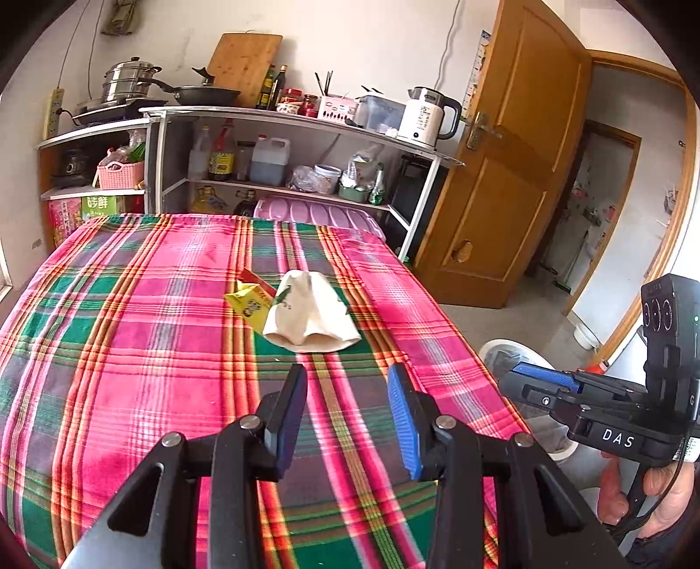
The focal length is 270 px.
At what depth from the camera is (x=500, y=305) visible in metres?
1.550

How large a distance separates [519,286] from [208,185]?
8.144ft

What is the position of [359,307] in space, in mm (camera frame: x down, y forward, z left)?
(8, 316, -16)

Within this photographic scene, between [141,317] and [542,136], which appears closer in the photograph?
[141,317]

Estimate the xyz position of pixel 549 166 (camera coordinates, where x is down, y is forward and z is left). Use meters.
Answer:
(-0.712, 0.990, -1.084)

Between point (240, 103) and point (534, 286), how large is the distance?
2.828m

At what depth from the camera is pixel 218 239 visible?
364 millimetres

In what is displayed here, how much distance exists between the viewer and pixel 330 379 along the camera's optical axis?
8.73 inches

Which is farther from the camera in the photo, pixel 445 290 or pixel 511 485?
pixel 445 290

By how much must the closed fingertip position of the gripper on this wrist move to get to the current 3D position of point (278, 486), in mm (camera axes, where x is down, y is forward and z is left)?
(83, 6, 42)

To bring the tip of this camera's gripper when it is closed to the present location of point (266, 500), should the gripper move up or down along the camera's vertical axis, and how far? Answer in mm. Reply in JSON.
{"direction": "down", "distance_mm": 88}

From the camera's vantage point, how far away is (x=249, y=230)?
0.409 metres

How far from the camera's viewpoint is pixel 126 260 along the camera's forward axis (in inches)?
10.36

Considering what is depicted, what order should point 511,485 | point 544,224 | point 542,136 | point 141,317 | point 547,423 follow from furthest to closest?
1. point 544,224
2. point 542,136
3. point 547,423
4. point 141,317
5. point 511,485

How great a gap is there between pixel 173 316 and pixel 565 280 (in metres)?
3.921

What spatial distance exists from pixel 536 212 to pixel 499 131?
0.544m

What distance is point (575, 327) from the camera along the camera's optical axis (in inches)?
70.45

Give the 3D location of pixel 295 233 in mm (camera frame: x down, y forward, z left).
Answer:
(-112, 437, 84)

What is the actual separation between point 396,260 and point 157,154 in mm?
885

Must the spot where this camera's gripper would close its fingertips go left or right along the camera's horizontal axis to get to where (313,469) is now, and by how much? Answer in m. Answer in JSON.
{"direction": "left", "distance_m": 0.021}

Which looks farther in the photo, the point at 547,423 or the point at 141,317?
the point at 547,423

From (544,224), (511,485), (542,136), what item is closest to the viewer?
(511,485)

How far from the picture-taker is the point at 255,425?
74 mm

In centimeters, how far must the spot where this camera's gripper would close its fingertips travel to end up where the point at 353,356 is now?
12.1

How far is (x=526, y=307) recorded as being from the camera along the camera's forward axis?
5.830ft

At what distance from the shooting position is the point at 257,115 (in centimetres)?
67.8

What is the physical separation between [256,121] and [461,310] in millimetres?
1439
